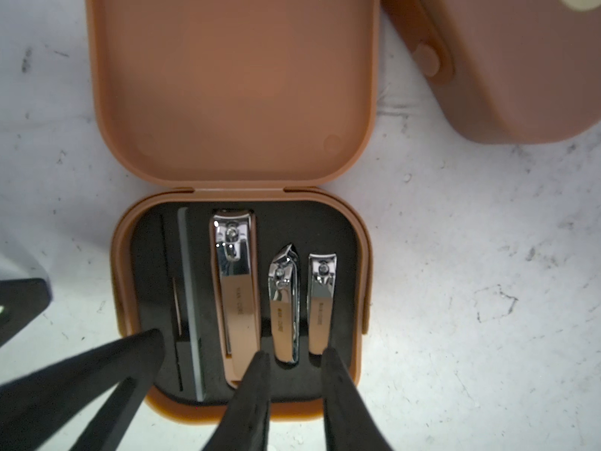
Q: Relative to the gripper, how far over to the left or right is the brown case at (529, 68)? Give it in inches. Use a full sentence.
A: For the fingers to line up with the brown case at (529, 68), the hand should shift 3.1 in right.
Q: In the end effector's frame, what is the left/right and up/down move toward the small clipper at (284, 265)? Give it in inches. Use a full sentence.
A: To center the small clipper at (284, 265) on the tool axis, the gripper moves 0.2 in left and 0.9 in up.
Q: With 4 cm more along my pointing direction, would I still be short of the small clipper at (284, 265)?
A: no
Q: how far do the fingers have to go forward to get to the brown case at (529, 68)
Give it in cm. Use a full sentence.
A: The approach depth from the fingertips to the brown case at (529, 68) is about 3.6 cm.
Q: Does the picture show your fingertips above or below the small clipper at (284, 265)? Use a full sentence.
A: In the picture, the fingertips are below the small clipper at (284, 265).
